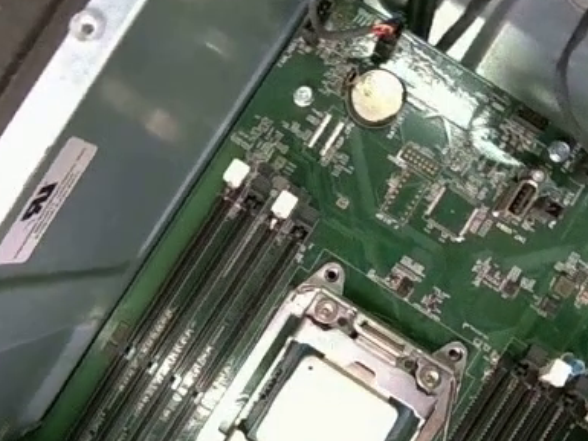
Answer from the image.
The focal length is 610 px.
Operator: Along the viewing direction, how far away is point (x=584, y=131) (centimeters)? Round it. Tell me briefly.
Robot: Roughly 23 centimetres from the viewpoint.
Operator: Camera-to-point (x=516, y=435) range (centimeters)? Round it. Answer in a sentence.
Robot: I'd say 23 centimetres.
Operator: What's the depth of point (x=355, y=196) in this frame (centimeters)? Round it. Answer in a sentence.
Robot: I'd estimate 23 centimetres.
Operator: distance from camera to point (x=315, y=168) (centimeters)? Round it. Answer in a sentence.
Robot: The camera is 23 centimetres from point (x=315, y=168).
